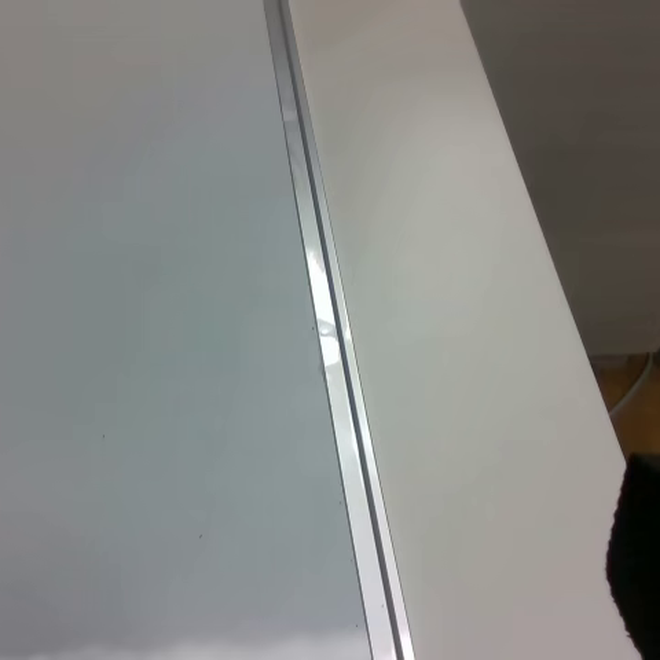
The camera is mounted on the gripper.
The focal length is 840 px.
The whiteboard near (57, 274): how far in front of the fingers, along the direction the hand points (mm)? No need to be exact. 368 mm
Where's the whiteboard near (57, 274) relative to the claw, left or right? Left
